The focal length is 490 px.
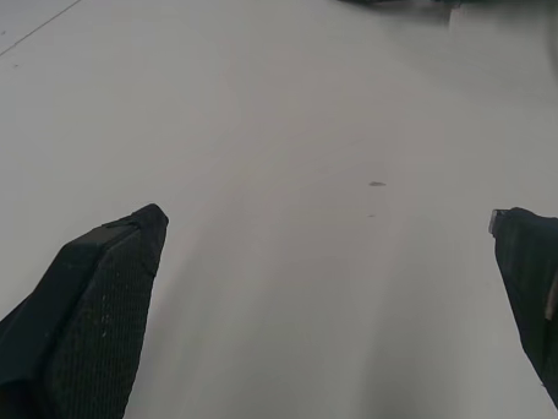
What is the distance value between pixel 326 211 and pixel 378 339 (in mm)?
59

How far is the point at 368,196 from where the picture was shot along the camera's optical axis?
20.9 centimetres

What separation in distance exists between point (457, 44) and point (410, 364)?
19.5 cm

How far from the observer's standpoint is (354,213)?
8.00 inches

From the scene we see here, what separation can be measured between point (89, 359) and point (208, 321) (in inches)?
4.33

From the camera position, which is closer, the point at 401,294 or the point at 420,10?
the point at 401,294

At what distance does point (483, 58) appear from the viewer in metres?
0.265

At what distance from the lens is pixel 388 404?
6.16 inches

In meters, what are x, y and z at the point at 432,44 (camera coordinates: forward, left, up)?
(0.275, -0.090, 0.097)

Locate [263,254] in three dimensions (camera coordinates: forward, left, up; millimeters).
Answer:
(193, 6, -17)

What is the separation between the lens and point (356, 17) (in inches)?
11.60

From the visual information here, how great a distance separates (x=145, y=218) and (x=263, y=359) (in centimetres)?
8.9

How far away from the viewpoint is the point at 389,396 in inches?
6.23

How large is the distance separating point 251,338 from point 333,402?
3.5 cm

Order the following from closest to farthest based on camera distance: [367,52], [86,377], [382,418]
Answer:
1. [86,377]
2. [382,418]
3. [367,52]

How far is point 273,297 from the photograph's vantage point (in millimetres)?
182

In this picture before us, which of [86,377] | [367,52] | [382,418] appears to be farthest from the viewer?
[367,52]

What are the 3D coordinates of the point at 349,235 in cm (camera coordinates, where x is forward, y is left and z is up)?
(19.6, -2.9, -1.0)

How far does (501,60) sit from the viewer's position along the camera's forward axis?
26.4cm

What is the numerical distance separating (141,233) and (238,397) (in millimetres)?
89

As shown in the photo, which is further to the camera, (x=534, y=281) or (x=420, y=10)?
(x=420, y=10)

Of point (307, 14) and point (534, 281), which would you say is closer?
point (534, 281)

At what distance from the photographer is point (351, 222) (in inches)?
7.90
